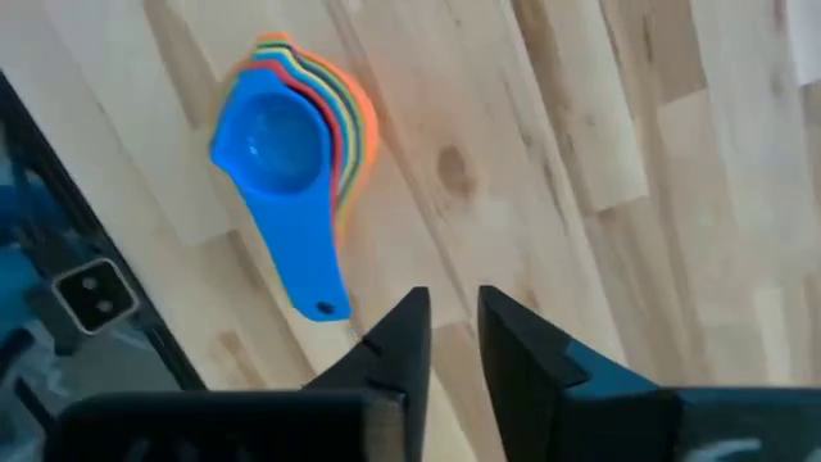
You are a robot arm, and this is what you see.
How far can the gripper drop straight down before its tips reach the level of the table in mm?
167

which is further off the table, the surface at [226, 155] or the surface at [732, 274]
surface at [226, 155]

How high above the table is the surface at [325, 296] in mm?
63

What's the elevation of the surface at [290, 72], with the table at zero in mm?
67

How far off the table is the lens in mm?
266

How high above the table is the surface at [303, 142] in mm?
68

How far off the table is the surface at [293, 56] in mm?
61

